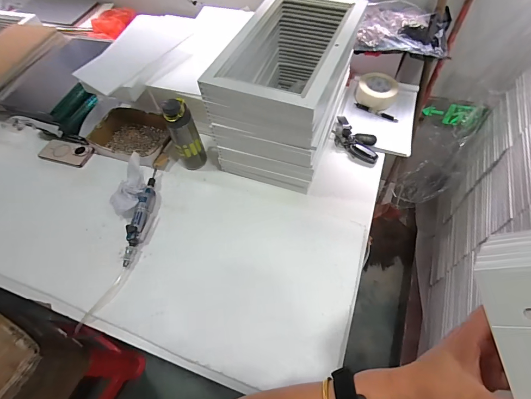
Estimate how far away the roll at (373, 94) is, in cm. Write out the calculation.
Edge pixels: (355, 91), (398, 91)
Actual size across the view ≈ 14.2 cm
Size in the image = 398 - 355 = 43 px
Focal length ≈ 300 px
Distance from the camera = focal length × actual size / size in the image = 300 × 14.2 / 43 = 99.1 cm
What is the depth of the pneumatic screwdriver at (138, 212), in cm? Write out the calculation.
Edge pixels: (156, 168), (123, 267)
Actual size across the view ≈ 27.3 cm
Size in the image = √((156 - 123)² + (267 - 168)²) = 104 px
Distance from the camera = focal length × actual size / size in the image = 300 × 27.3 / 104 = 78.8 cm
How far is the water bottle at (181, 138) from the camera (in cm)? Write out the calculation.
Edge pixels: (170, 98), (197, 169)
Actual size across the view ≈ 20.9 cm
Size in the image = √((197 - 170)² + (169 - 98)²) = 76 px
Distance from the camera = focal length × actual size / size in the image = 300 × 20.9 / 76 = 82.5 cm
